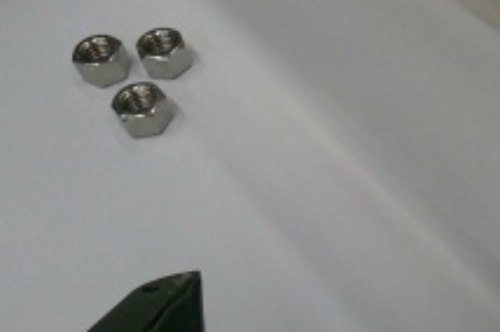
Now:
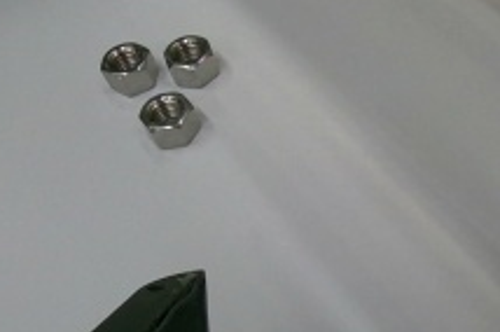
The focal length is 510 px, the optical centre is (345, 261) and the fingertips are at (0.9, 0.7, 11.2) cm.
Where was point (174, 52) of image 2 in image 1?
[146, 44]
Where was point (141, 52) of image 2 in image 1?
[113, 44]
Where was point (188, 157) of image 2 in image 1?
[161, 147]
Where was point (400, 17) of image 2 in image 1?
[369, 13]
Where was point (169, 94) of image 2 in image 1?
[141, 84]
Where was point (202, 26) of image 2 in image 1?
[174, 20]
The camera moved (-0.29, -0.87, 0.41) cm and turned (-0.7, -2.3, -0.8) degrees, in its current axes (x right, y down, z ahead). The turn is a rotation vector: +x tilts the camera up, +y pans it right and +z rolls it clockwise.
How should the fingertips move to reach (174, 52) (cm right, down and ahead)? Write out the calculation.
Same point in image 1: (146, 44)
Lens distortion: small, but the shift is too small to rely on once the turn is undone
Depth ≈ 23.3 cm
Right of the camera = (x − centre x) × depth / focal length = (174 − 345) × 23.3 / 510 = -7.8 cm
Down from the camera = (y − centre y) × depth / focal length = (52 − 261) × 23.3 / 510 = -9.5 cm
From the fingertips = (right, down, depth) − fingertips = (-7.8, -9.5, 23.3) − (0.9, 0.7, 11.2) = (-8.7, -10.2, 12.1) cm
Between the fingers? no
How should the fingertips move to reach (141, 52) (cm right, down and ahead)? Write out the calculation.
Same point in image 1: (113, 44)
Lens distortion: small
Corrected for the turn = (113, 44) rotated by (0.7, 2.3, 0.8) degrees = (139, 37)
Disparity in y = 37 − 52 = -15 px
Pixels from centre = 37 − 261 = -224 px
Depth = (focal length × move down − pixels from centre × move ahead) / disparity = (510 × (-0.87) − (-224) × 0.41) / (-15) = (-443.7 − (-91.84)) / (-15) = -351.86 / (-15) = 23.5 cm
Right of the camera = (x − centre x) × depth / focal length = (141 − 345) × 23.5 / 510 = -9.4 cm
Down from the camera = (y − centre y) × depth / focal length = (52 − 261) × 23.5 / 510 = -9.6 cm
From the fingertips = (right, down, depth) − fingertips = (-9.4, -9.6, 23.5) − (0.9, 0.7, 11.2) = (-10.3, -10.3, 12.3) cm
Between the fingers? no
